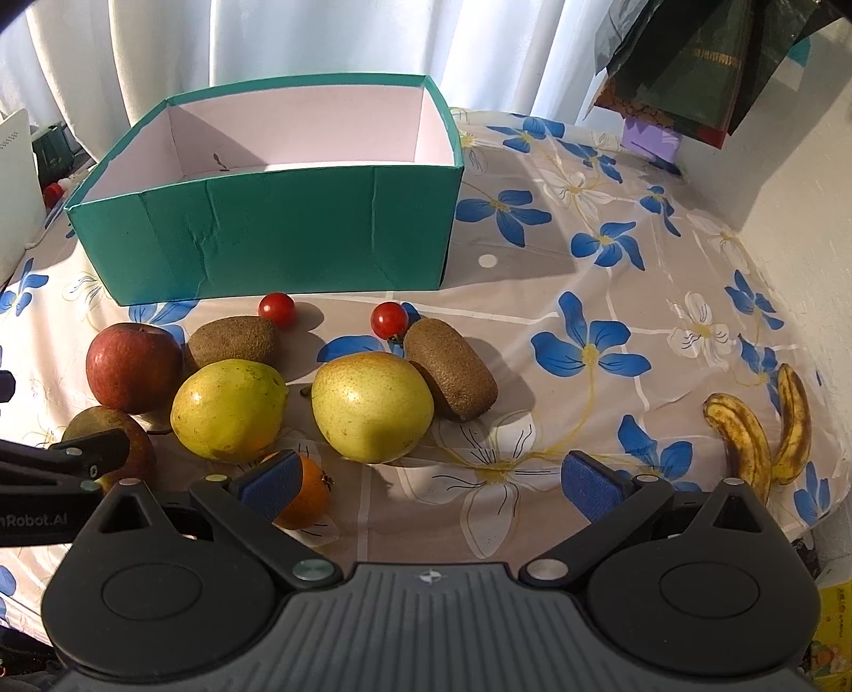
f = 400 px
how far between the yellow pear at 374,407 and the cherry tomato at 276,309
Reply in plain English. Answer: I'd say 11.4 centimeters.
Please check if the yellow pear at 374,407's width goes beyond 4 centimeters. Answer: yes
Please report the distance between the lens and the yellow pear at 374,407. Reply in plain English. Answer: Looks like 19.2 centimeters.
